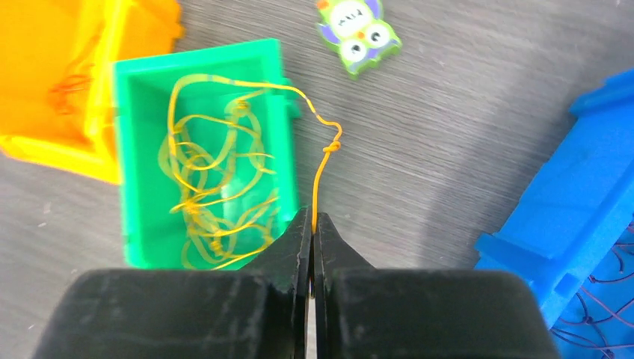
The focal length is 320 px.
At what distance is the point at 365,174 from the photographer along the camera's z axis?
0.28 meters

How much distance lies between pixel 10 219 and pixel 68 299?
0.40 metres

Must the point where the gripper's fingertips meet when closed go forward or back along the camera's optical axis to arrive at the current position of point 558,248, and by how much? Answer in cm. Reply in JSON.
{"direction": "forward", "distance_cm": 3.0}

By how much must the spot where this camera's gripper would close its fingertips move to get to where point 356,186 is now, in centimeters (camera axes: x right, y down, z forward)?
(3.7, -1.2, 13.5)

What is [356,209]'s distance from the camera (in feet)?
0.93

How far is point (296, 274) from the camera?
0.08 m

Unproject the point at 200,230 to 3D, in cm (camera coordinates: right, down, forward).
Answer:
(-10.3, 4.4, 28.1)

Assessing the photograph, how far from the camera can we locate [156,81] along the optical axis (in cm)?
23.7

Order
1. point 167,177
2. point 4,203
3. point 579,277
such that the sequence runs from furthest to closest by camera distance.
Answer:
point 4,203 → point 167,177 → point 579,277

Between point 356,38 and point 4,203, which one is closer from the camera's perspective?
point 356,38

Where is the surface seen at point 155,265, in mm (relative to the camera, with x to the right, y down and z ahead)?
(-120, 62, 235)

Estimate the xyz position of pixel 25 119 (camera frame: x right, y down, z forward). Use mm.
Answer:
(-258, -54, 281)

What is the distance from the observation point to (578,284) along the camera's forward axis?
163 millimetres

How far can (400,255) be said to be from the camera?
0.28 metres

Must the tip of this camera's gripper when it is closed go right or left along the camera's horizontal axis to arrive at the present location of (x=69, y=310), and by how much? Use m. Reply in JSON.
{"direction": "left", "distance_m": 0.022}

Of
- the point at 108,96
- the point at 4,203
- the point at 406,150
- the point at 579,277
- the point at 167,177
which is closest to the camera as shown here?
the point at 579,277

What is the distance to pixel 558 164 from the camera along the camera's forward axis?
0.25m

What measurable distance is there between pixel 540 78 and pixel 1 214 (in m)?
0.52

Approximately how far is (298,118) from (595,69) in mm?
250

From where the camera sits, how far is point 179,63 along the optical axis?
217mm

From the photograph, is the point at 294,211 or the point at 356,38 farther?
the point at 356,38

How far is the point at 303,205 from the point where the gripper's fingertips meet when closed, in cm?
13.9

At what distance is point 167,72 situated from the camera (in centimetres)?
22.5

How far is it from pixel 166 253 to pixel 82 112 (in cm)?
17.2

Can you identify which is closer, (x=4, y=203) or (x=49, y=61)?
(x=49, y=61)

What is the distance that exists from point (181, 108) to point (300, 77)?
0.362 ft

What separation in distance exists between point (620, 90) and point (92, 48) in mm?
433
